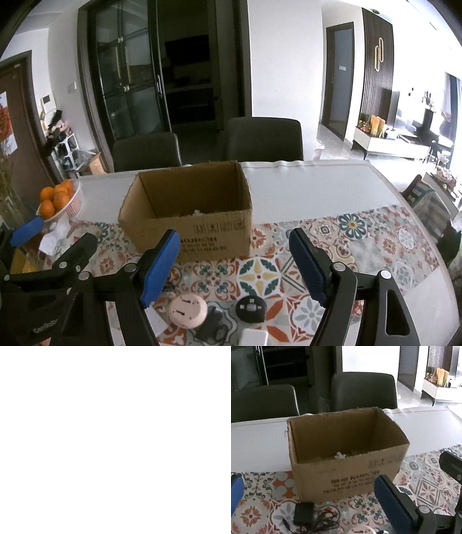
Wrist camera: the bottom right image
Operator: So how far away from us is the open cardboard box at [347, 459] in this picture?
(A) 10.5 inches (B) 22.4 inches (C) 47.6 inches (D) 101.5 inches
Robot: (A)
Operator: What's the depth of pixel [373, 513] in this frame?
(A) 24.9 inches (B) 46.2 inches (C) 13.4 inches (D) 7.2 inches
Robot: (C)
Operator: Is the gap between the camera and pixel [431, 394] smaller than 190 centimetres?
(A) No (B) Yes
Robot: (A)
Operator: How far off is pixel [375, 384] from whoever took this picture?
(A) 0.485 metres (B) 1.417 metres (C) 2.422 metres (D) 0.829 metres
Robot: (D)
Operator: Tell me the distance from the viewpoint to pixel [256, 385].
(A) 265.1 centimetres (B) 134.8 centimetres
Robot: (B)
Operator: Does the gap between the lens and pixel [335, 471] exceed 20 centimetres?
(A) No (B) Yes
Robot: (B)
